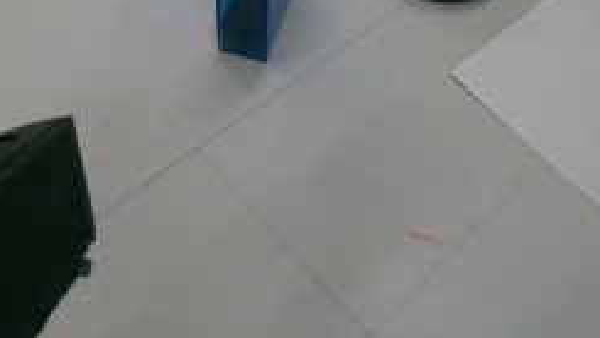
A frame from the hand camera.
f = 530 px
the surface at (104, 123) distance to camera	8.0 inches
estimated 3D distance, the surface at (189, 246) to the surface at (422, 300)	3.2 inches
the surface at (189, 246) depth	7.2 inches
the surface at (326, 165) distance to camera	8.0 inches
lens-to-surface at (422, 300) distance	7.1 inches
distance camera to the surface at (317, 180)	7.8 inches
